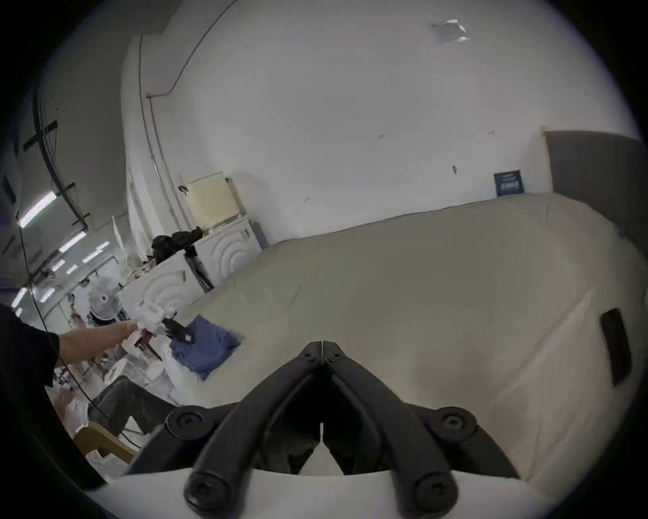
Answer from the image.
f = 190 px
Prompt: Can you tell me whether the shirt at (203,345) or the spot at pixel (205,229) is closer to the camera?
Options: the shirt at (203,345) | the spot at pixel (205,229)
Response: the shirt at (203,345)

Prompt: Do you think the spot at pixel (177,310) or the spot at pixel (220,141) is closer to the camera?
Options: the spot at pixel (220,141) | the spot at pixel (177,310)
Response: the spot at pixel (177,310)

Prompt: Now find how far the shirt at (203,345) is from the spot at pixel (220,141).
Options: 0.49 m | 0.26 m | 0.94 m | 1.80 m
Response: 1.80 m

Prompt: between the spot at pixel (292,307) and the spot at pixel (432,115) which is further from camera
Options: the spot at pixel (292,307) | the spot at pixel (432,115)
Response: the spot at pixel (432,115)

Prompt: The spot at pixel (295,225) is how far from the camera?
Options: 5.31 m | 2.84 m | 0.81 m | 1.52 m
Response: 1.52 m

